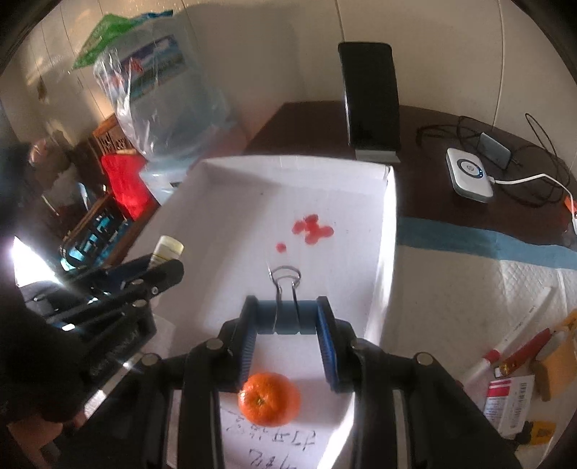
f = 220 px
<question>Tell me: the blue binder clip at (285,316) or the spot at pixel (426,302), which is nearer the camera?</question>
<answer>The blue binder clip at (285,316) is in front.</answer>
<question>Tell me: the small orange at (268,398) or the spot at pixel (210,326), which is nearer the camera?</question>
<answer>The small orange at (268,398) is in front.</answer>
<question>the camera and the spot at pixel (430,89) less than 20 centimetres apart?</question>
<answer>No</answer>
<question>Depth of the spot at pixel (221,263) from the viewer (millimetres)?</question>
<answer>217 millimetres, roughly.</answer>
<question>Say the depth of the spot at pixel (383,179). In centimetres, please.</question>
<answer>21 centimetres, roughly.</answer>
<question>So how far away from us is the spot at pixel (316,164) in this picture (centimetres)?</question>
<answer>Looks like 23 centimetres.</answer>
